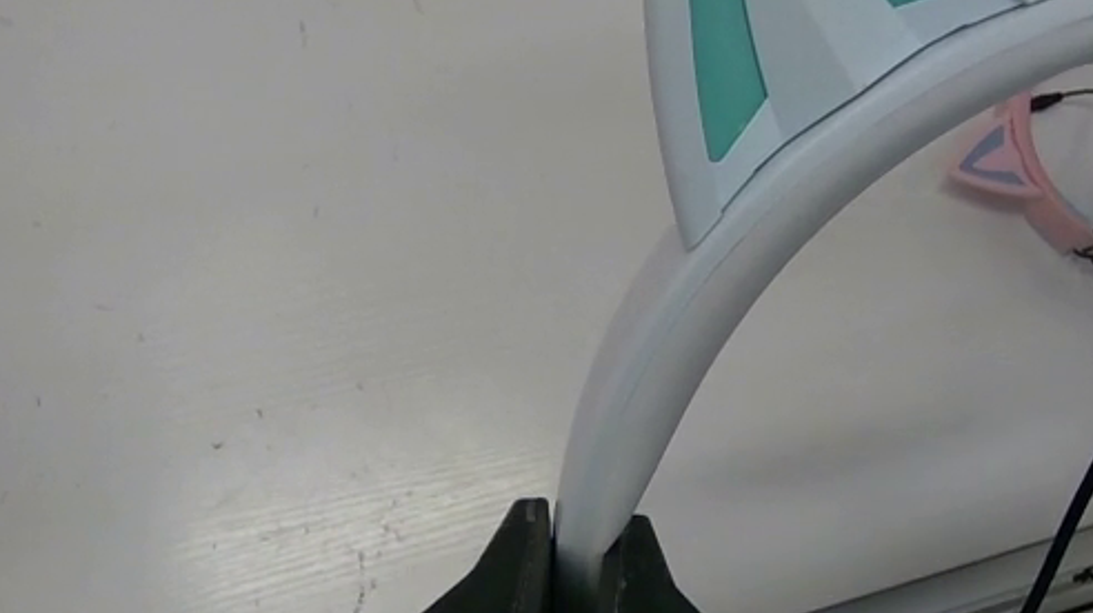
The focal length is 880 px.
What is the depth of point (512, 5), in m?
0.48
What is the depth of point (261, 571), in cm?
42.5
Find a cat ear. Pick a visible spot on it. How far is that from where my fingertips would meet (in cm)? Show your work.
Where the fingertips would meet: pixel (586, 525), depth ≈ 14.9 cm
Cat ear: pixel (989, 165), depth ≈ 47.0 cm
Forward = object depth − fingertip depth = 47.0 − 14.9 = 32.1 cm
Right of the fingertips ≈ 20.5 cm
Down from the fingertips ≈ -15.9 cm
Straight-line distance = √(forward² + right² + down²) = √(32.1² + 20.5² + (-15.9)²) = 41.3 cm
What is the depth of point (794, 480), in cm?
45.8
